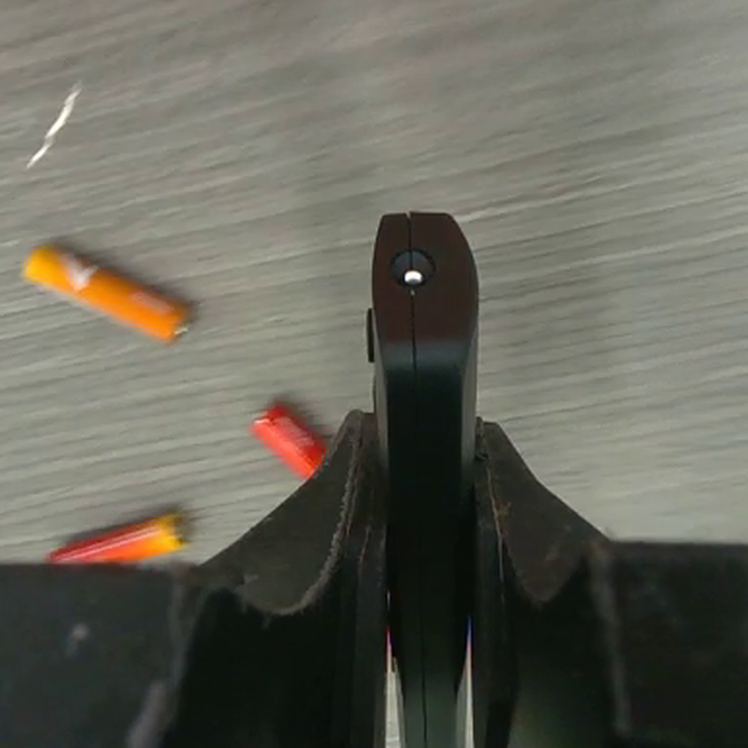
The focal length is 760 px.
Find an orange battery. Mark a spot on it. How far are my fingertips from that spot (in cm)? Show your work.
Where the fingertips would meet: pixel (430, 436), depth: about 14.9 cm
Orange battery: pixel (51, 266), depth: about 19.5 cm
Ahead = object depth - fingertip depth = 19.5 - 14.9 = 4.6 cm
Right of the fingertips: about -9.9 cm
Down from the fingertips: about -3.8 cm
Total distance = sqrt(ahead^2 + right^2 + down^2) = sqrt(4.6^2 + (-9.9)^2 + (-3.8)^2) = 11.6 cm
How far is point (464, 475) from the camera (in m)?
0.099
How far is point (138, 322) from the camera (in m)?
0.197
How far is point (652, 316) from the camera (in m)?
0.192
